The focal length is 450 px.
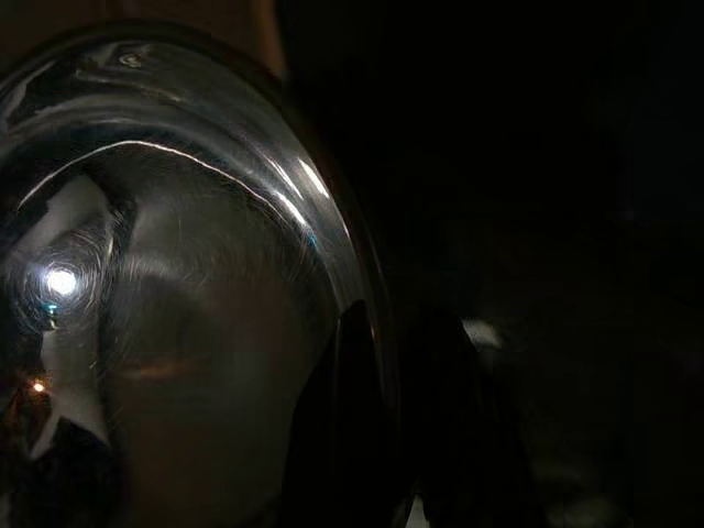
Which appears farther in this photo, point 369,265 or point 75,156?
point 75,156

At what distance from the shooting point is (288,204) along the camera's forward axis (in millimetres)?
117

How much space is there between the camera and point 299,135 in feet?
0.338

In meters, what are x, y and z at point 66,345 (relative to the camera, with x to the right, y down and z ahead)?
(-0.095, 0.028, 0.145)

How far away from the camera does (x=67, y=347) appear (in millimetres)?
145

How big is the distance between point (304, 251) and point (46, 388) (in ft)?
0.338

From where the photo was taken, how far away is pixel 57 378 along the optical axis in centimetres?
14.5

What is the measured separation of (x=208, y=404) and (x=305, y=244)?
5.4 centimetres

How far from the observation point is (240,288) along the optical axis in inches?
4.91

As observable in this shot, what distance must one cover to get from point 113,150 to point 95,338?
0.197ft

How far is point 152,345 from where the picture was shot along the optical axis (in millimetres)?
134

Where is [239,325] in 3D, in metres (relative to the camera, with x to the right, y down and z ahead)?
(-0.032, 0.018, 0.124)

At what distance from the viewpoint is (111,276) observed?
5.47 inches

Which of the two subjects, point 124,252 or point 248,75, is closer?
point 248,75

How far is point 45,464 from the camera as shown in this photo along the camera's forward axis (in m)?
0.140

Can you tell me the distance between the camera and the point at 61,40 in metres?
0.119

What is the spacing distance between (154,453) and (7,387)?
57mm

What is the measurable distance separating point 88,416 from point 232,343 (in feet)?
0.198

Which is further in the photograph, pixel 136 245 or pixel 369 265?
pixel 136 245

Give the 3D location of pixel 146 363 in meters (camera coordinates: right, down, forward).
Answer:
(-0.064, 0.032, 0.135)

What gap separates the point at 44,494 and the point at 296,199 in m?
0.124
